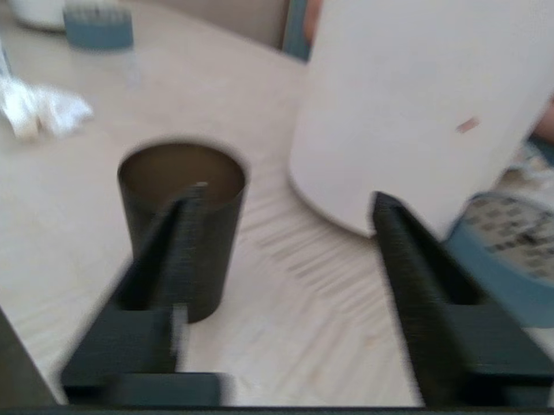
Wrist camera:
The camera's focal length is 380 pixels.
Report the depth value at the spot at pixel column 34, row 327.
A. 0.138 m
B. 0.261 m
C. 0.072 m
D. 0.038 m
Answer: B.
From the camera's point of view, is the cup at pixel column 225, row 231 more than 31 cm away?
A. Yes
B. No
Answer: B.
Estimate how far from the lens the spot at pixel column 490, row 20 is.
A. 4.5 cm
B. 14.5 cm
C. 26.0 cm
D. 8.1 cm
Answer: C.
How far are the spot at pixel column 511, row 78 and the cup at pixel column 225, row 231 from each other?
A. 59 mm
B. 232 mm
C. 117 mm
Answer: B.
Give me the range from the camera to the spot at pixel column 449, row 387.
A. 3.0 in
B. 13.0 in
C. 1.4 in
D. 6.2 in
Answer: A.
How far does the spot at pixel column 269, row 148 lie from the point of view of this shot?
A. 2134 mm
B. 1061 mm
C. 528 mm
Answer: C.
